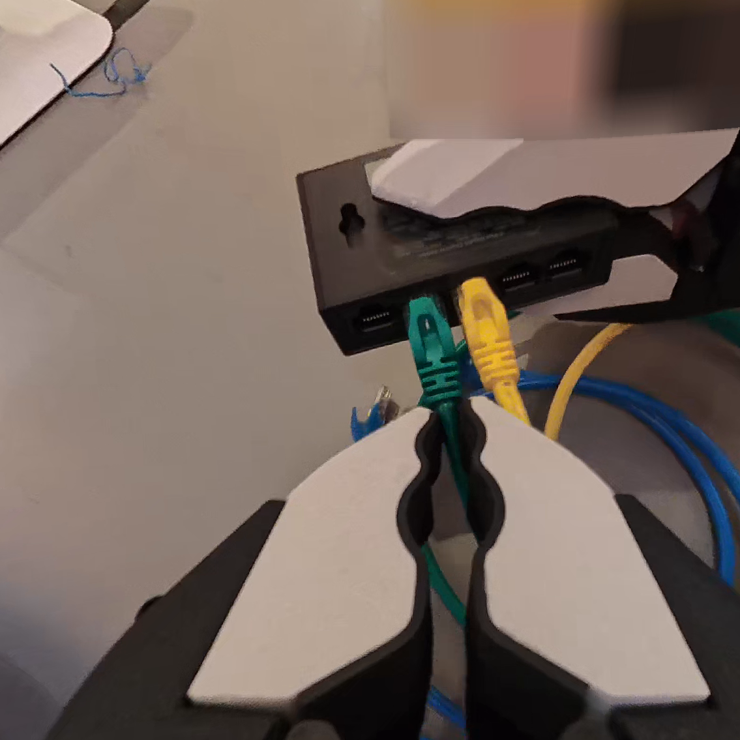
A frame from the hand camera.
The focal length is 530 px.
The grey table near (102, 368) is at a depth of 30.5 cm.
The spot at pixel (722, 245) is at a depth of 14.7 cm.
The black switch near (335, 232) is at a depth of 16.1 cm.
